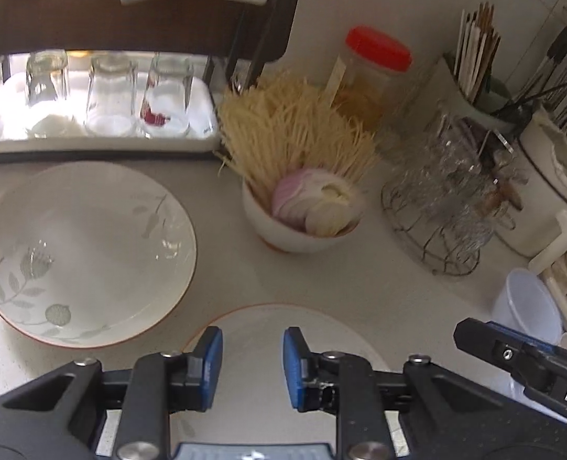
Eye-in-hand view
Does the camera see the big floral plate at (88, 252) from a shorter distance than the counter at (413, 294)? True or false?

true

